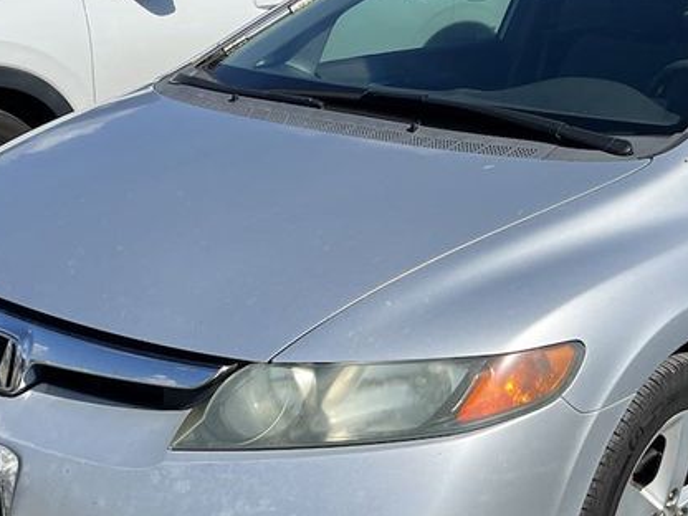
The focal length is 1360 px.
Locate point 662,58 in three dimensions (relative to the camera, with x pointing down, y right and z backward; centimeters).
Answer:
(-46, 73, -311)

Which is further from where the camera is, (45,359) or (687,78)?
(687,78)

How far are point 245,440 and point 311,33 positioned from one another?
1.74 metres

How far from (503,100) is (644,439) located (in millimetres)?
982

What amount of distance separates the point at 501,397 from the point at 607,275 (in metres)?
0.35

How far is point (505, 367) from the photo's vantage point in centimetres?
224

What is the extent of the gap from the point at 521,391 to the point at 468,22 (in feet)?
5.08

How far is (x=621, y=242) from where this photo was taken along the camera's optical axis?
2.51 meters

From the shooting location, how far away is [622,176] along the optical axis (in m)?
2.68

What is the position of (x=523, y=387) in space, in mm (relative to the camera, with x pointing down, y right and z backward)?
(216, 299, -2248)

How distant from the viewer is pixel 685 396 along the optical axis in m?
2.53

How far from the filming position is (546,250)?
2446mm

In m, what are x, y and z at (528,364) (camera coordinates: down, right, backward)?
(0.18, 0.31, -2.26)

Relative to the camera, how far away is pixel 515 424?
2221 mm

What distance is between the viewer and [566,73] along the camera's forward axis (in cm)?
318

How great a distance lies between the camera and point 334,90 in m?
3.32

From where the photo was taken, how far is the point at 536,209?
2.57 metres

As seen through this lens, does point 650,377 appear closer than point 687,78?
Yes

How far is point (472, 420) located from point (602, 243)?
0.49 m

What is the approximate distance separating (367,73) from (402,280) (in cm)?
114
